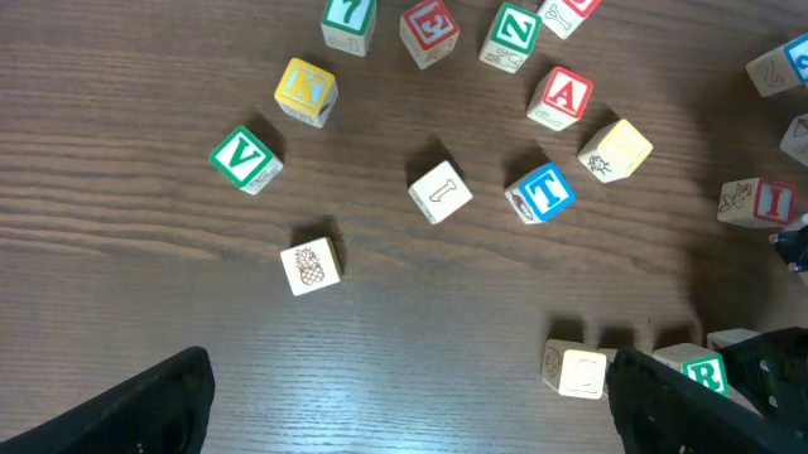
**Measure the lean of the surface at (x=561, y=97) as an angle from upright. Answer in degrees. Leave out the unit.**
88

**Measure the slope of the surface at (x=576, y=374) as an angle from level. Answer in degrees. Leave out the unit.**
0

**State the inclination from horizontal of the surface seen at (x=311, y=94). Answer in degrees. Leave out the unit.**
2

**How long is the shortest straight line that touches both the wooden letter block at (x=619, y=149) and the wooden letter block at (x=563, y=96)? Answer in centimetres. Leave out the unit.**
1.7

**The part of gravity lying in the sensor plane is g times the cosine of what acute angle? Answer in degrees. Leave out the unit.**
85

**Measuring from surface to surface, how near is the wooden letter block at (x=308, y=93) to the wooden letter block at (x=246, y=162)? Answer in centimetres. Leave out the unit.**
2.6

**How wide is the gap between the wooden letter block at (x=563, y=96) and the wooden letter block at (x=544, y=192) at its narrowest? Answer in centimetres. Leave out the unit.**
3.1

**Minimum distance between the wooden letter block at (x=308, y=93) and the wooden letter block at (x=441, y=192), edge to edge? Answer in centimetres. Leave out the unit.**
7.2

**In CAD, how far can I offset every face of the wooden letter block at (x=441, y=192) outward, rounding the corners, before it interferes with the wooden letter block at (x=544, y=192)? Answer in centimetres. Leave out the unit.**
3.0

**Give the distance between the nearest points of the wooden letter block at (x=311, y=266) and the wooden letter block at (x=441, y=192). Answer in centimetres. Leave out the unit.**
6.1

